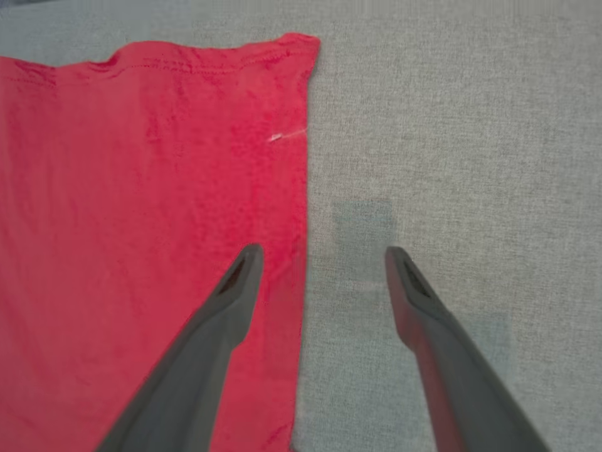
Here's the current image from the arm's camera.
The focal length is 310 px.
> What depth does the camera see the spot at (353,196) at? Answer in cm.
18.7
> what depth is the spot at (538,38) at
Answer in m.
0.182
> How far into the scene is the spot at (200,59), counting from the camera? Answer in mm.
211
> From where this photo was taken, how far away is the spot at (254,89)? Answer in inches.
7.9
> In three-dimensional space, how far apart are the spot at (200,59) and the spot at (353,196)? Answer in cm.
14.2
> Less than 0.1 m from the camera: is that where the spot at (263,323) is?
no
